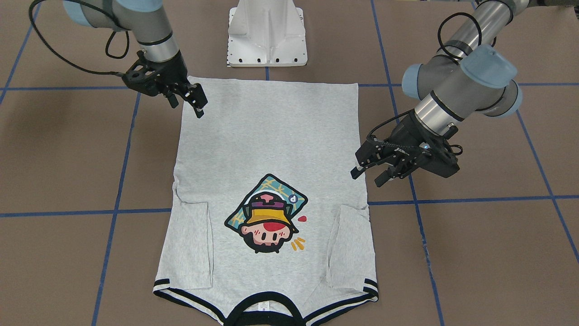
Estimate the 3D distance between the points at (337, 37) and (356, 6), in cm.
17.7
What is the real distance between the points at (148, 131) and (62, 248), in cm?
36.7
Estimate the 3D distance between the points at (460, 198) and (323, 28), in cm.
72.6
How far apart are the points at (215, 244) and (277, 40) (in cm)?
67.0
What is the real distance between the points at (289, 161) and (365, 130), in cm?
25.6
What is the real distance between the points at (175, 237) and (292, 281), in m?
0.313
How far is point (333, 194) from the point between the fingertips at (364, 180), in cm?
17.8
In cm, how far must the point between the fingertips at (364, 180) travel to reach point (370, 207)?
18.0
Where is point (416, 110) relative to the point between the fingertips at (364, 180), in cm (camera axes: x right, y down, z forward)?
6.7, -13.4, -11.8
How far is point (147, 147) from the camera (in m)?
0.888
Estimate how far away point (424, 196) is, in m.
0.869
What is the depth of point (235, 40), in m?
1.058
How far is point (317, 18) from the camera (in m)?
1.135
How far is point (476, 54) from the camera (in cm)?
49.0
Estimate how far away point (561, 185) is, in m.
0.898
